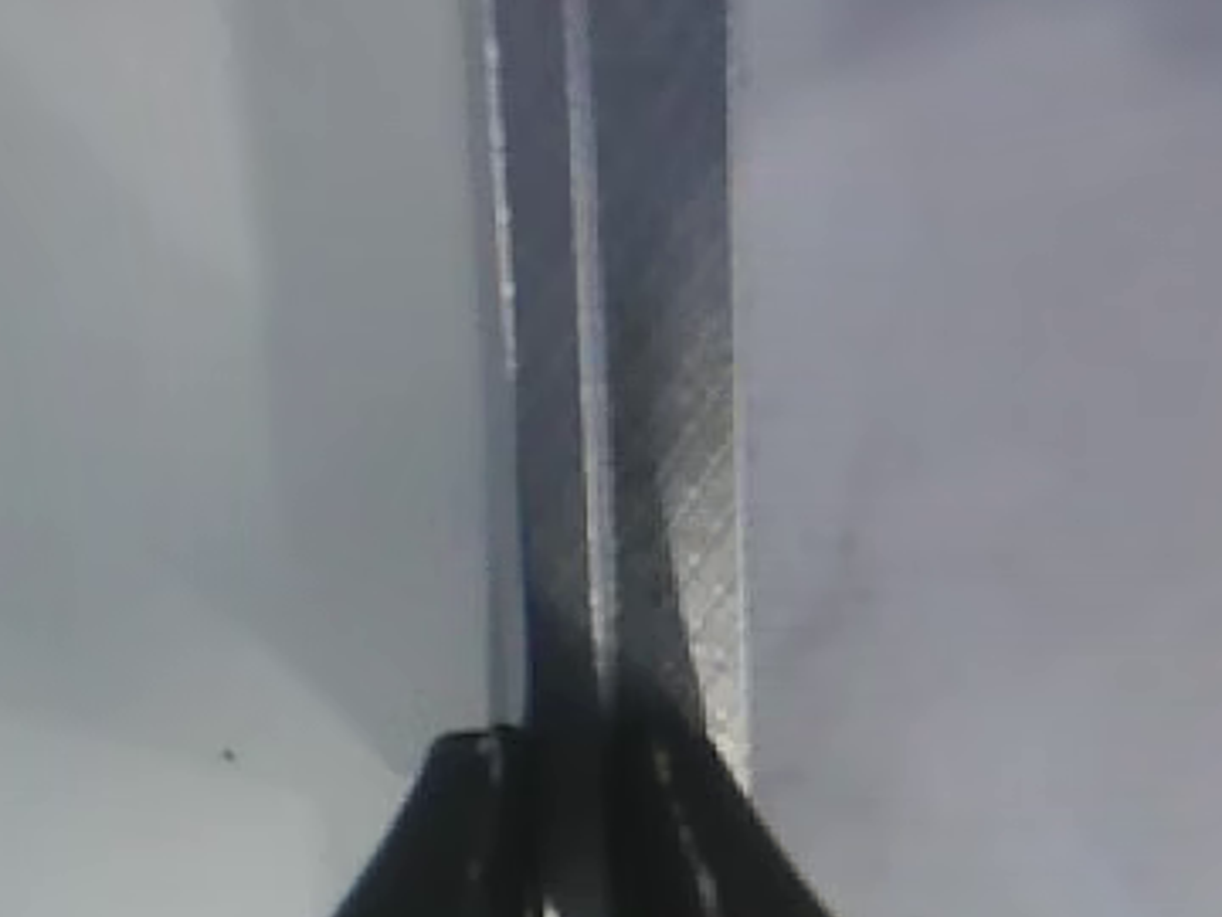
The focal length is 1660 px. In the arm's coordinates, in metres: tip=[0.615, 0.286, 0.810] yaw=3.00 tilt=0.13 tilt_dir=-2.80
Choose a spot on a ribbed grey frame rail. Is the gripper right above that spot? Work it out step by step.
Ribbed grey frame rail: pixel (646, 337)
Spot straight below the gripper: (558, 787)
Gap right in the picture ≈ 0.006 m
Gap up in the picture ≈ 0.036 m
Picture right, in the arm's axes = (cos(yaw), sin(yaw)) = (cos(3.00), sin(3.00)) = (-0.990, 0.141)
Picture up, in the arm's axes = (-sin(yaw), cos(yaw)) = (-0.141, -0.990)
Move = gap right × picture right + gap up × picture up = 0.006 × (-0.990, 0.141) + 0.036 × (-0.141, -0.990) = (-0.011, -0.035) m
New position = tip + move = (0.615, 0.286) + (-0.011, -0.035) = (0.604, 0.251) m
Distance to move = √((-0.011)² + (-0.035)²) = 0.037 m
Lined up (within 0.02 m)? 0.037 ≥ 0.02, so no
